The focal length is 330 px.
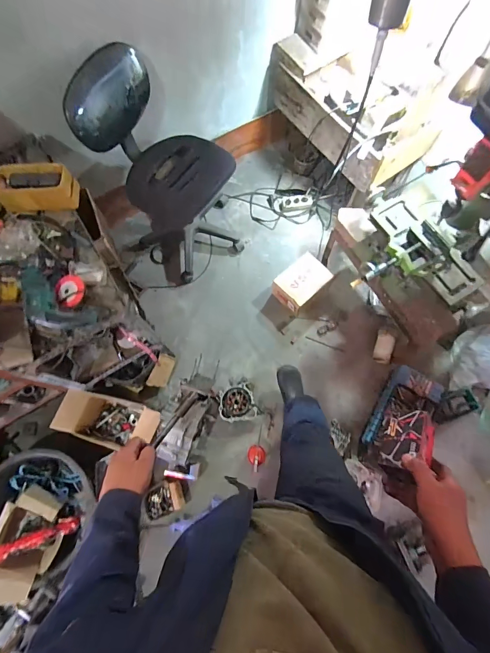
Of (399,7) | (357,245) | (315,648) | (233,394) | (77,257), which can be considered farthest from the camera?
(233,394)

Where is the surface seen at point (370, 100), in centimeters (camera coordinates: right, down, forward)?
(58.8, -105.7, 154.8)

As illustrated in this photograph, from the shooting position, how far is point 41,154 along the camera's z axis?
52.02 inches

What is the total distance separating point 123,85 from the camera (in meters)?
1.258

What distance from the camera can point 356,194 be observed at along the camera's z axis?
172.5 centimetres

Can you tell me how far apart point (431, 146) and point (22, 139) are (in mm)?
1753

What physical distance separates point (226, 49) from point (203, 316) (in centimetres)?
122.0

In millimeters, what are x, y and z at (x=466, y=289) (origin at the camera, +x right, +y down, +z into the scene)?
(781, -131, 1168)

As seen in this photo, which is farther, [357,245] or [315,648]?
[357,245]

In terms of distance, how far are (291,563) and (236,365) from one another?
1314 millimetres

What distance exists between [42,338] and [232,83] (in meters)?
1.448

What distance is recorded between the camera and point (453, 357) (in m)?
1.573

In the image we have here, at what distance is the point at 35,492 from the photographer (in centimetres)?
136.3

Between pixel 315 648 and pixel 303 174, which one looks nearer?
pixel 315 648

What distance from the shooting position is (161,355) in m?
1.482

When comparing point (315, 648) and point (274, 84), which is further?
point (274, 84)

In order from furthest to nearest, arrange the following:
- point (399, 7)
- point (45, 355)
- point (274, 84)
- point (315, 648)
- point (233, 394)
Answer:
point (274, 84)
point (233, 394)
point (45, 355)
point (399, 7)
point (315, 648)

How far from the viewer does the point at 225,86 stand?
5.195ft

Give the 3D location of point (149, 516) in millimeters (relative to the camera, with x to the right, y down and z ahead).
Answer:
(-398, 791, 1382)

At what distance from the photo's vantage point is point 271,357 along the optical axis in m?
1.625

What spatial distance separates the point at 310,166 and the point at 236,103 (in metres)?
0.496

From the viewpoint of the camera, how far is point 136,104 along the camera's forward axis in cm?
131.0

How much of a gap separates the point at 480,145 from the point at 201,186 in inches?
38.25
